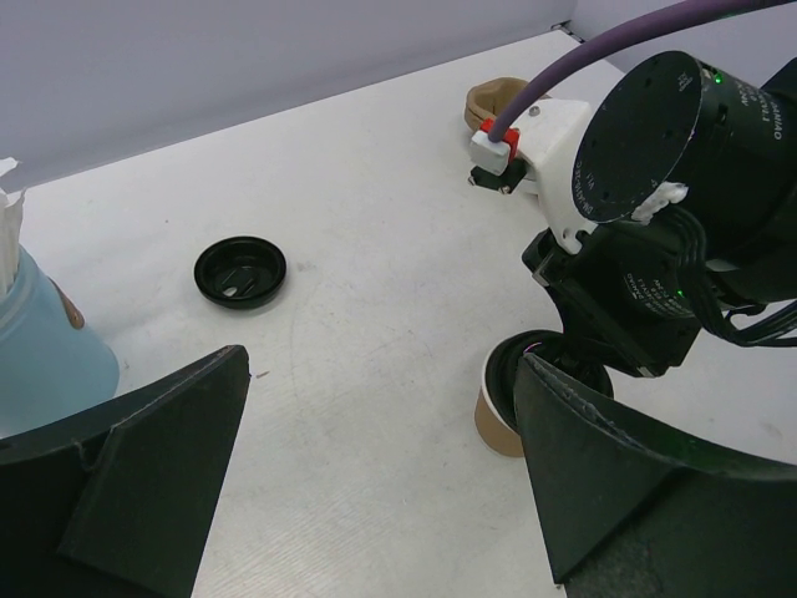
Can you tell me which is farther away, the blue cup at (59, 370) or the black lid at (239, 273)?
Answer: I think the black lid.
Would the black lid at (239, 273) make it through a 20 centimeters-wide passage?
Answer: Yes
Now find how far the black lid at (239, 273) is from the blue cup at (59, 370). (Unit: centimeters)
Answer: Roughly 18.8 centimeters.
